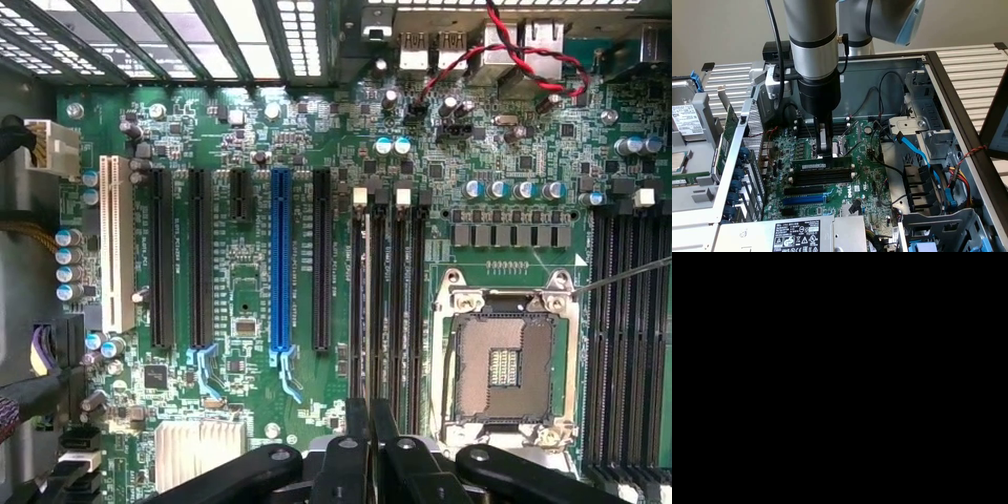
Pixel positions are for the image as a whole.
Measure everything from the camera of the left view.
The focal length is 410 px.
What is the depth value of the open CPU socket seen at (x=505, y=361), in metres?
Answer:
0.217
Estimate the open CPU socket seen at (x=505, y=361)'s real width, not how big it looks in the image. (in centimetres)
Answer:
4.9
